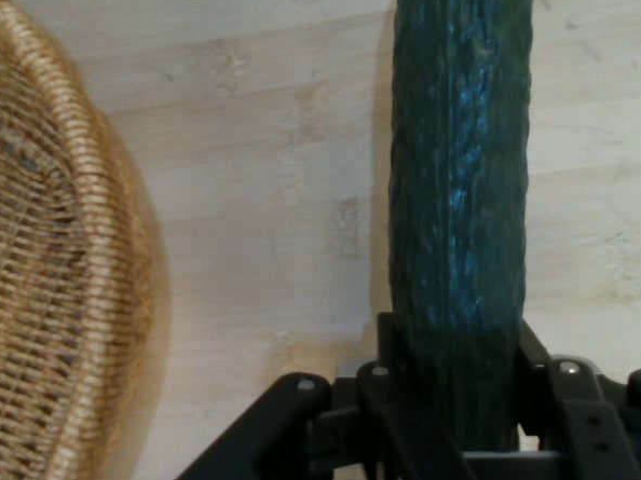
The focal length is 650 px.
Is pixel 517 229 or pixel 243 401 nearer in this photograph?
pixel 517 229

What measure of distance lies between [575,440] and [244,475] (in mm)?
53

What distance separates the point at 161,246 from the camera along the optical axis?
260mm

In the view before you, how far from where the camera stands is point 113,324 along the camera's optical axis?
17.7 cm

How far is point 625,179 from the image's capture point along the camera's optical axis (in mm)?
230

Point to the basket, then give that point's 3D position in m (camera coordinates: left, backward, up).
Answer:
(50,259), at (0.107, -0.261, -0.008)

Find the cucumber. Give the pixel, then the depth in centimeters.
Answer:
(458,193), 14.7 centimeters

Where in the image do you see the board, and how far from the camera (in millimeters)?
(263, 193), 255 millimeters

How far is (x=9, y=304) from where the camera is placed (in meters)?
0.26

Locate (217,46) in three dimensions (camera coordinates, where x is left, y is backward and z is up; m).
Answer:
(0.042, -0.268, 0.079)

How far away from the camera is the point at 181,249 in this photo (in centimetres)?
25.8

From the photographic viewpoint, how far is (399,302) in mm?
158

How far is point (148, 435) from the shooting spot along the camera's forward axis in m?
0.25

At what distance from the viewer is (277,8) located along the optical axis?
266mm

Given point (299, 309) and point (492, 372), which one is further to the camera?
point (299, 309)

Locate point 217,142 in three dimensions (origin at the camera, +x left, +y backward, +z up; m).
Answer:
(0.041, -0.262, 0.039)

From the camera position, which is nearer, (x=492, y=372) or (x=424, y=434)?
(x=424, y=434)

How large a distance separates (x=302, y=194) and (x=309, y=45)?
0.06 meters

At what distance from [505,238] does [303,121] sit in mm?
127

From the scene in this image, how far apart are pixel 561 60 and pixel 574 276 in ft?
0.26
